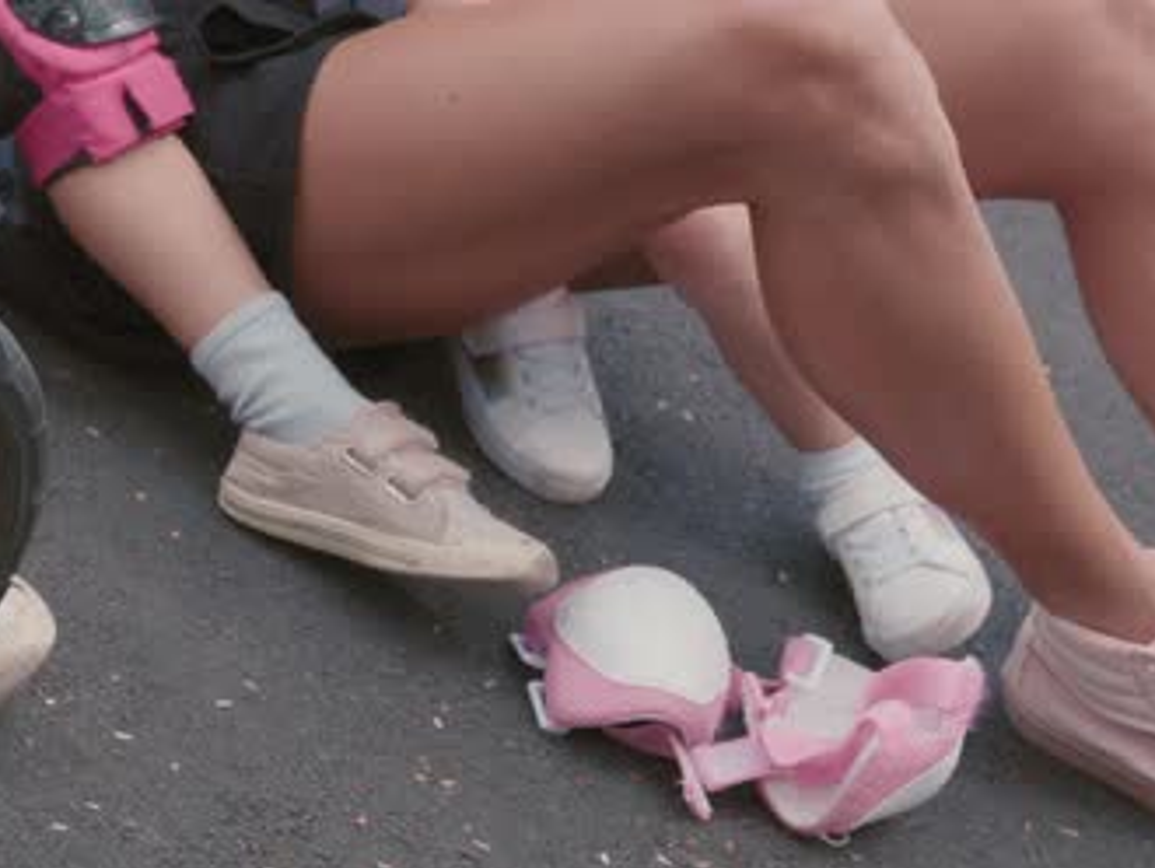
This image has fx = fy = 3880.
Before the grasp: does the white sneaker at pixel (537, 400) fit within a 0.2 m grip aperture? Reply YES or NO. YES
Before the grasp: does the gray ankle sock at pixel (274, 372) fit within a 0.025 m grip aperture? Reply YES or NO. NO
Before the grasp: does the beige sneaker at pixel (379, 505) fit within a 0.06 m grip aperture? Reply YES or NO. NO
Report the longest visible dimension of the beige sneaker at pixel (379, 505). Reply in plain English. Around 0.17 m long.
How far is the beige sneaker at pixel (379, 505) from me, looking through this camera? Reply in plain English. About 2.01 m from the camera.
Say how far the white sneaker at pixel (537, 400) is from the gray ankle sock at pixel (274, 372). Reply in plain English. 0.23 m or so.
